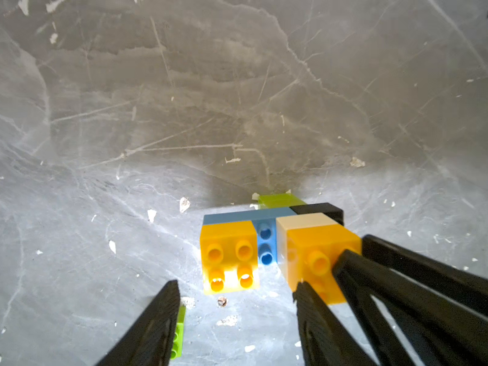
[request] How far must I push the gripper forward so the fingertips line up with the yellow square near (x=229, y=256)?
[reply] 0.02 m
